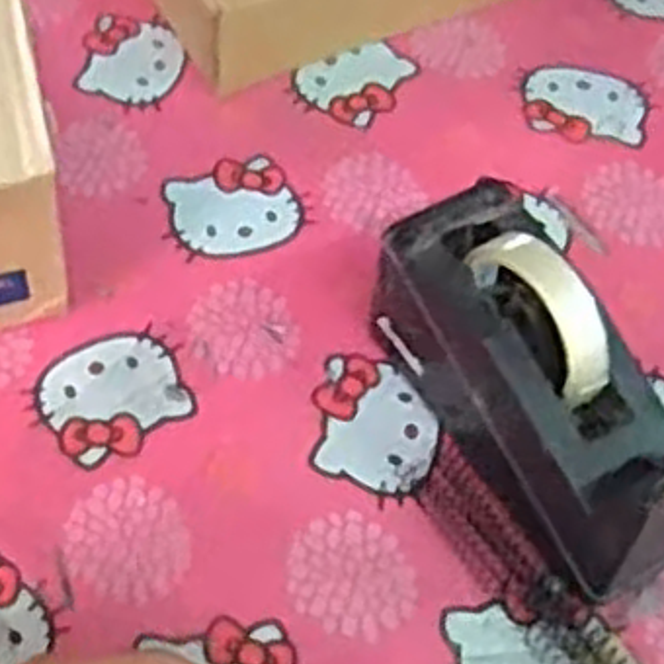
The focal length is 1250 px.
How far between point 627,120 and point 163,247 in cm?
31.7

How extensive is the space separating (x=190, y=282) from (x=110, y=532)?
0.535 feet

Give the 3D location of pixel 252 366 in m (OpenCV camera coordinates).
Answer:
(-0.045, 0.019, 0.702)

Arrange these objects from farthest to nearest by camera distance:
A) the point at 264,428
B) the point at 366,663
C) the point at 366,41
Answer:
1. the point at 366,41
2. the point at 264,428
3. the point at 366,663

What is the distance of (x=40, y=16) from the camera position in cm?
82.5

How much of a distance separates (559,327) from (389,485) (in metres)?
0.127

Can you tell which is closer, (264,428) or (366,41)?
(264,428)

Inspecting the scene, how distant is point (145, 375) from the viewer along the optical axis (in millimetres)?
694

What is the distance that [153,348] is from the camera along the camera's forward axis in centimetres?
70.3

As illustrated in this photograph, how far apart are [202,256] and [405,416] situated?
158 millimetres

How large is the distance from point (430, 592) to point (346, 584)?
0.138 ft

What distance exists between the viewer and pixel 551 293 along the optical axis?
60.9cm

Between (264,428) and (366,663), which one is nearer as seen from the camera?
(366,663)

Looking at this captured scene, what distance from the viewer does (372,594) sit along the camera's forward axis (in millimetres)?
627

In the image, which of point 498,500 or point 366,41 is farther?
point 366,41

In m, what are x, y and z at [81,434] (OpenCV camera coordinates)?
(-0.135, 0.055, 0.669)

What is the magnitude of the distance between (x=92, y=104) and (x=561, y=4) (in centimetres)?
33.6

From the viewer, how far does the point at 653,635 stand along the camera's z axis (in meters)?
0.621

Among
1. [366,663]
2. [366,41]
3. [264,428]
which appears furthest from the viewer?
[366,41]

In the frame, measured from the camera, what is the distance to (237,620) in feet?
2.017

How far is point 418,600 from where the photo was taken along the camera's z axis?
626 millimetres

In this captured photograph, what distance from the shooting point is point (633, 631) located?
2.040 ft

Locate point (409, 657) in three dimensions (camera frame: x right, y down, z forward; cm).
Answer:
(3.7, 15.8, 60.9)
